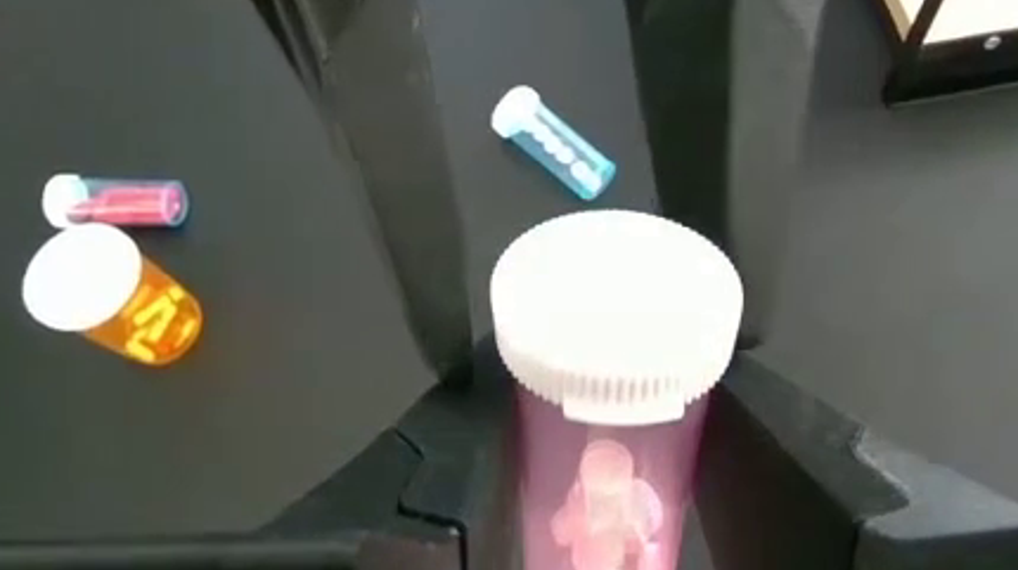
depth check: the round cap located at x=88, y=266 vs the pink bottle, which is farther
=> round cap
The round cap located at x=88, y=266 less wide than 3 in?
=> Yep
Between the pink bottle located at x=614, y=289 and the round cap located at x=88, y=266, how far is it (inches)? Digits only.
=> 11.9
